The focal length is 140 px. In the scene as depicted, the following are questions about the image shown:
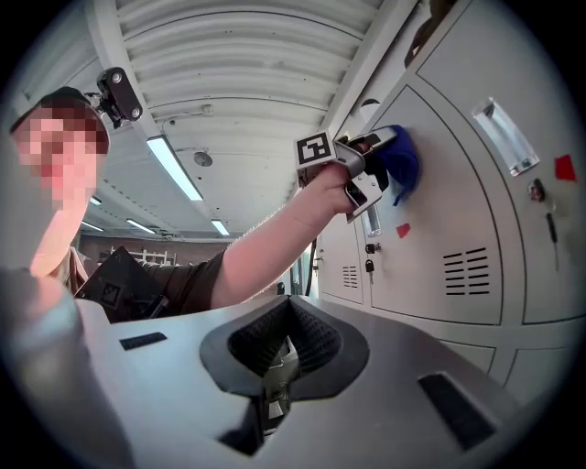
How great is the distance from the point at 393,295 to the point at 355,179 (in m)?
0.238

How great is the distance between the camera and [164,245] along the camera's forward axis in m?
3.696

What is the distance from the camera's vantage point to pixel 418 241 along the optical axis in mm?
188

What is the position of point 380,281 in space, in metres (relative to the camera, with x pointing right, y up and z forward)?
(0.195, -0.111, 0.266)

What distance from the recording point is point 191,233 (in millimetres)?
3887

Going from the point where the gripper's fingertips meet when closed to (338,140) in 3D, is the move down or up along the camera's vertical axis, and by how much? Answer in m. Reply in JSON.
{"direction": "up", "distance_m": 0.192}

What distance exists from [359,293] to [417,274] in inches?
6.88

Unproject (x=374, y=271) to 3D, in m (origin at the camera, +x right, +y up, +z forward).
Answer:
(0.190, -0.093, 0.288)

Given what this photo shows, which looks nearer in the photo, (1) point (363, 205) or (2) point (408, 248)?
(1) point (363, 205)

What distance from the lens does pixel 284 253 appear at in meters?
0.217

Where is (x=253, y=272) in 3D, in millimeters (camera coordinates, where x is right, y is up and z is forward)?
(-63, -66, 214)

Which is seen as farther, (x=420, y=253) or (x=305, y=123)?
(x=305, y=123)

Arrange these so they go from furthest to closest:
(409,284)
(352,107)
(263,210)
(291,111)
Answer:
(263,210)
(291,111)
(352,107)
(409,284)

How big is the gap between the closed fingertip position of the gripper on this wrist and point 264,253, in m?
0.115

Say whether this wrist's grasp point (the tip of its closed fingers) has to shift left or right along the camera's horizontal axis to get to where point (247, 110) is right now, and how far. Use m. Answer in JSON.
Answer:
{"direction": "left", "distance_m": 0.414}

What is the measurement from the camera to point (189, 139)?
3.922ft

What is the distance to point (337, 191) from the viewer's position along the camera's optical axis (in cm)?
20.1

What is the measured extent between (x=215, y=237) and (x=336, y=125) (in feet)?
13.890

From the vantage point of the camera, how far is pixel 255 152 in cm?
156.4

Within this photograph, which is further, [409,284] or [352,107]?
[352,107]

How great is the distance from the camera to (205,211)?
9.222 ft

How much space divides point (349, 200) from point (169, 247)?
17.968 ft

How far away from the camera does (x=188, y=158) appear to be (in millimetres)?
1460

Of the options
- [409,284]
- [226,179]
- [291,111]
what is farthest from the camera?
[226,179]

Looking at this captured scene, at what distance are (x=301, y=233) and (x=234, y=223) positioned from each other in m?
3.898

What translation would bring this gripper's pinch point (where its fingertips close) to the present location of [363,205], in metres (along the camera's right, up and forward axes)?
(0.109, 0.090, 0.078)

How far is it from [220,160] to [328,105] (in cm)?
144.4
